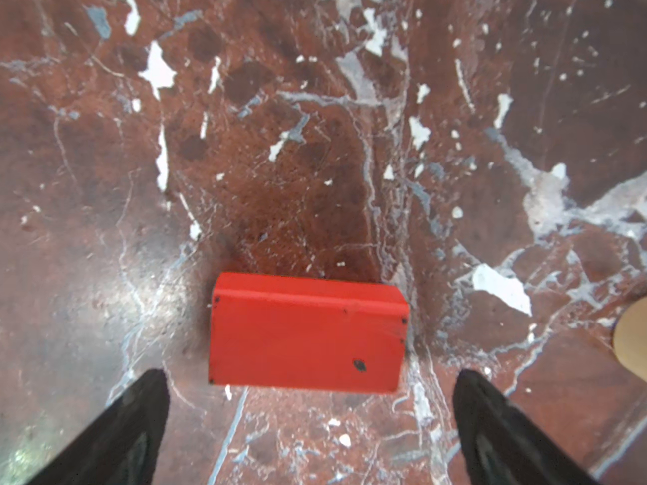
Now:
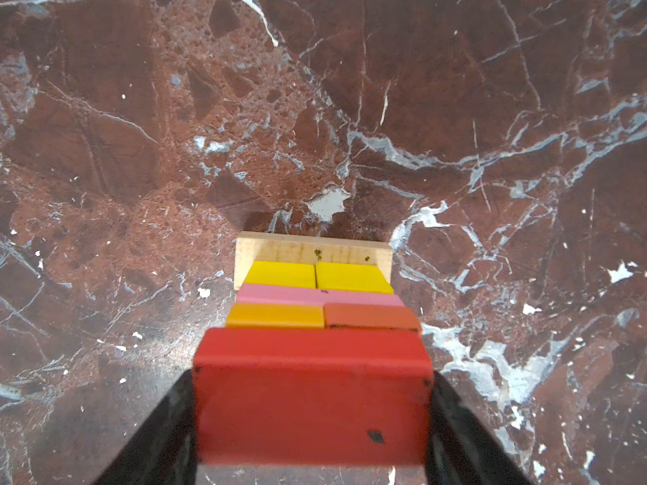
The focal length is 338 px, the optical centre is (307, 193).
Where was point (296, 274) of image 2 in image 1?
out of view
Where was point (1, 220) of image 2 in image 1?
out of view
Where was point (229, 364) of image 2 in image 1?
moved
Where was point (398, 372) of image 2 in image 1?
moved
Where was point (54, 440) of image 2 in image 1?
out of view
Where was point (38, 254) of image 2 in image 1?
out of view
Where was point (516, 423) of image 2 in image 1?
[374, 45]
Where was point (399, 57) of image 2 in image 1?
out of view
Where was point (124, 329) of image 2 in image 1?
out of view
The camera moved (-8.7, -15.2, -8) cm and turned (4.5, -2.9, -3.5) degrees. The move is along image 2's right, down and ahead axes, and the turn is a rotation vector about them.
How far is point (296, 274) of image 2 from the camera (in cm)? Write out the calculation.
In image 1: out of view, so can't triangulate
Estimated depth: about 14.5 cm
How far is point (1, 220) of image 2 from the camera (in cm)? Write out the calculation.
In image 1: out of view, so can't triangulate
Estimated depth: about 17.4 cm
